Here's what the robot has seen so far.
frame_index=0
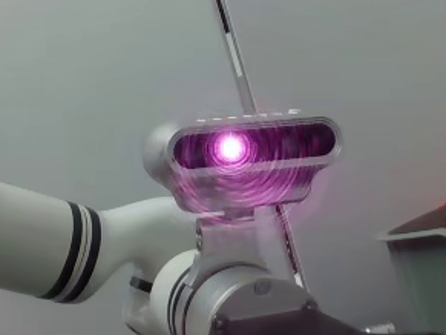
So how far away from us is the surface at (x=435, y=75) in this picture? 75.4cm
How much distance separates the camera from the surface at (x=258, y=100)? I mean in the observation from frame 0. 73.9cm
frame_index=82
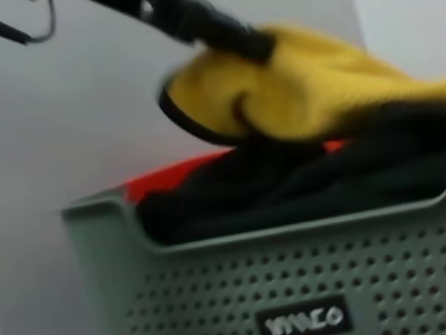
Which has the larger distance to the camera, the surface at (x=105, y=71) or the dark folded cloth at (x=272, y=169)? The surface at (x=105, y=71)
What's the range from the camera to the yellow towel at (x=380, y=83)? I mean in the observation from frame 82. 54.5cm
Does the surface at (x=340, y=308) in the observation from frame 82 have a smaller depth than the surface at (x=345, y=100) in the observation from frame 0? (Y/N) Y
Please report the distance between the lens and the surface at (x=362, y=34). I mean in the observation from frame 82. 89.0cm
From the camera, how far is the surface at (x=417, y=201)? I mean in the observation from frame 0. 74.6cm
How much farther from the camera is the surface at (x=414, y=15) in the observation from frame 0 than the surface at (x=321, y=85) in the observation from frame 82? 21.6cm
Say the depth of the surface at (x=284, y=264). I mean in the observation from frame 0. 73.8cm
